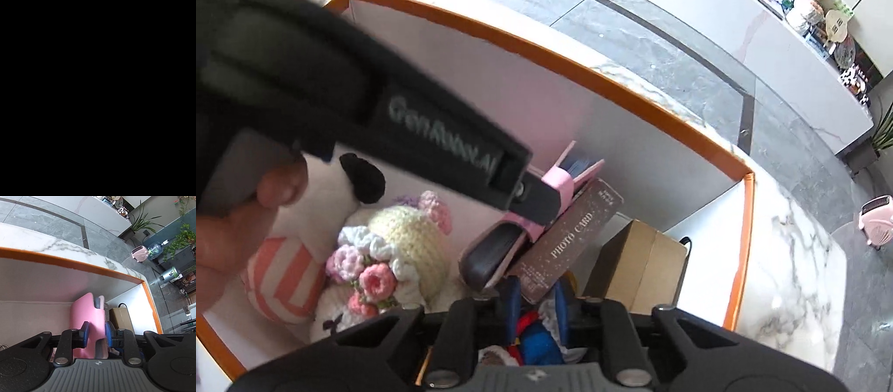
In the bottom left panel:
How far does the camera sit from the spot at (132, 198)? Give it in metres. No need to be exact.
1.53
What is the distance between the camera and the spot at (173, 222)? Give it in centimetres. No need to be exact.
196
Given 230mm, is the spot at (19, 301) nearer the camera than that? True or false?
true
